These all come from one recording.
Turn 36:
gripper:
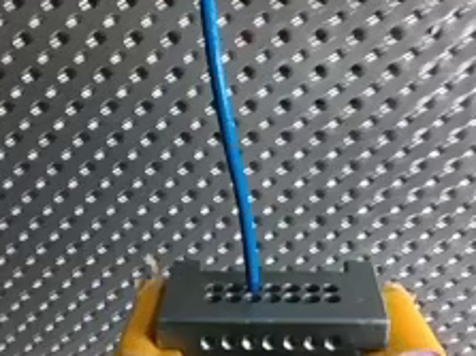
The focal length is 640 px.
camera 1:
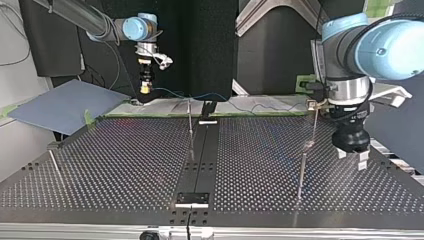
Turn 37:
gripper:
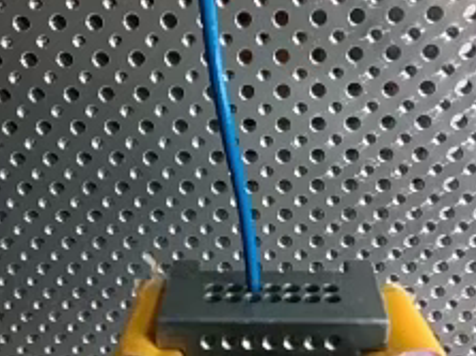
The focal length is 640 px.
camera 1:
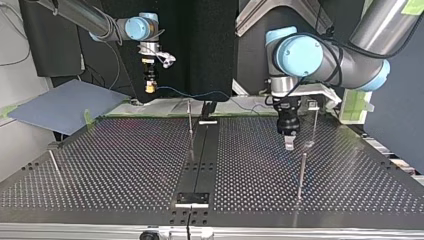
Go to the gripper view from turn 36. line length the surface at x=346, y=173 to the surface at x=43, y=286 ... 222 mm
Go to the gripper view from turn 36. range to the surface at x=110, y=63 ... 362 mm
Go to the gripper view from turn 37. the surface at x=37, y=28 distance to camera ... 359 mm
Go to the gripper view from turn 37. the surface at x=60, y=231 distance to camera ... 416 mm
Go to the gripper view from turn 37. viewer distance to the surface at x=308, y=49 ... 352 mm
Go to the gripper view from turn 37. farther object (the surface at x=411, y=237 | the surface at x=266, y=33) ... the surface at x=411, y=237
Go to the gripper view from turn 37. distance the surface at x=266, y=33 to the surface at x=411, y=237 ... 159 mm
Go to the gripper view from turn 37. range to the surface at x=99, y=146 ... 389 mm
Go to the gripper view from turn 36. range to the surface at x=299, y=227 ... 410 mm
